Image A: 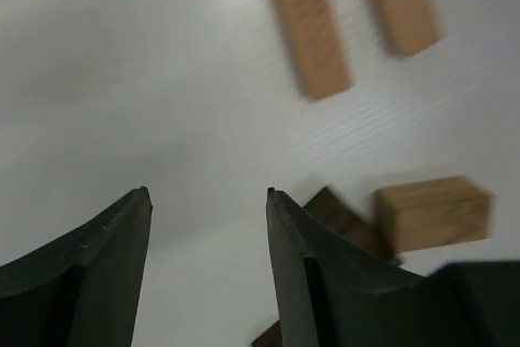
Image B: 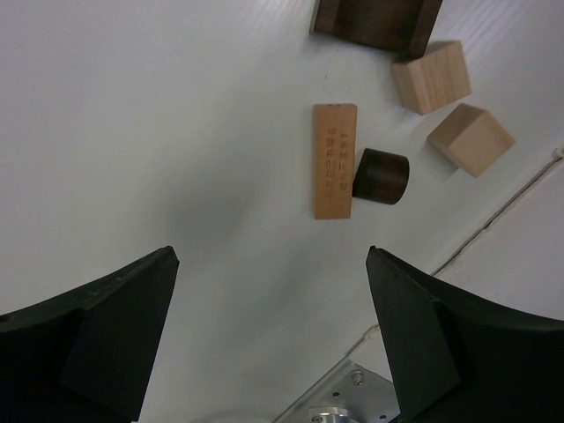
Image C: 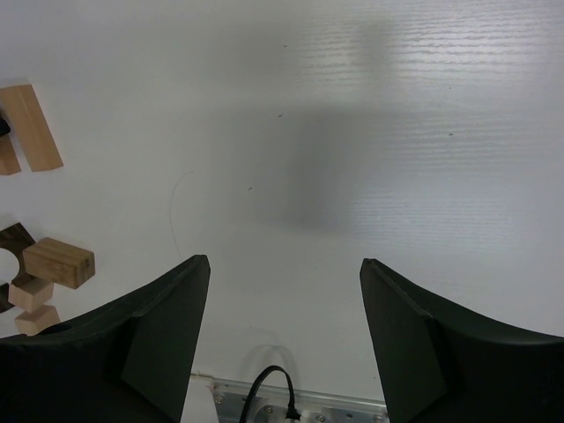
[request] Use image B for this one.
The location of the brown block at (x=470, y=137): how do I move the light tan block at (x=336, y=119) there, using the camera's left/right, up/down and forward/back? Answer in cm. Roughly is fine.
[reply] 8 centimeters right, 1 centimeter down, 1 centimeter back
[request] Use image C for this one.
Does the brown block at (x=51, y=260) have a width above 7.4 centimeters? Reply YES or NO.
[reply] NO
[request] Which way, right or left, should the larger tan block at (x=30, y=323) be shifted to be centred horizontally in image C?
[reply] right
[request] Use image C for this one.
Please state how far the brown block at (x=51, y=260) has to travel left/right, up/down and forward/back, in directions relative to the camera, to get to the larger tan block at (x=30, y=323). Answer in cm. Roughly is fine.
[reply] 6 centimeters left, 8 centimeters down, 5 centimeters forward
